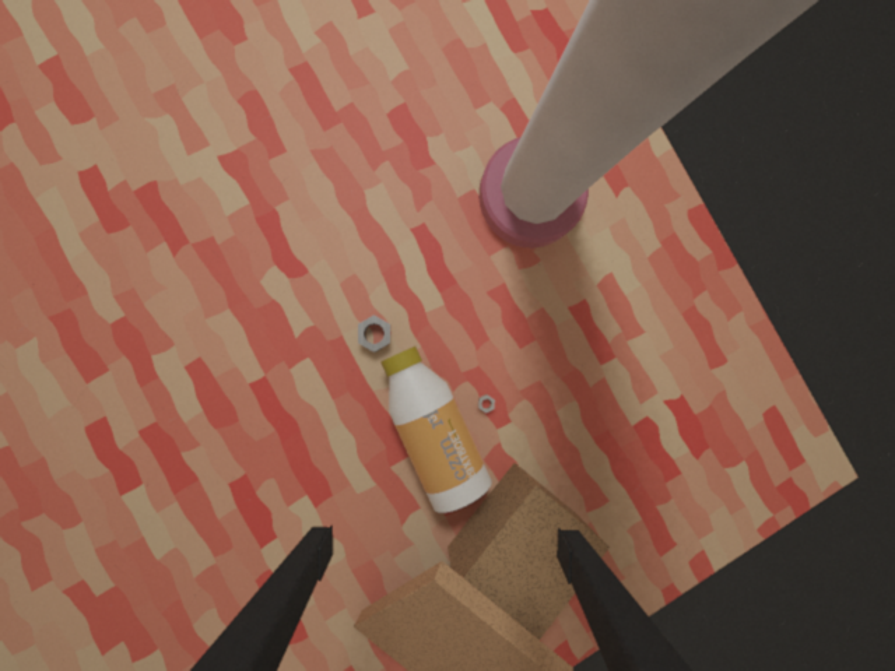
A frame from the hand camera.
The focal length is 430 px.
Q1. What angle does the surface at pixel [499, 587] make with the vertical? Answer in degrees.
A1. 90 degrees.

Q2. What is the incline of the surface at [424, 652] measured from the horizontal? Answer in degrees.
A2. 38 degrees.

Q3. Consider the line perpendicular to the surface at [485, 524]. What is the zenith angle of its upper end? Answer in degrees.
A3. 90 degrees.

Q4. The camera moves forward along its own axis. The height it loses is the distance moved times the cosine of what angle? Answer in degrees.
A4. 5 degrees.

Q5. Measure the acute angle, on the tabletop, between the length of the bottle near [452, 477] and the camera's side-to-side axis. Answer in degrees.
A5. 65 degrees.

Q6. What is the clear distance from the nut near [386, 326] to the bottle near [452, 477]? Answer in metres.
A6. 0.010 meters.

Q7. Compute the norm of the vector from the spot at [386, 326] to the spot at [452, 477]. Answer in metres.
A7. 0.126 meters.

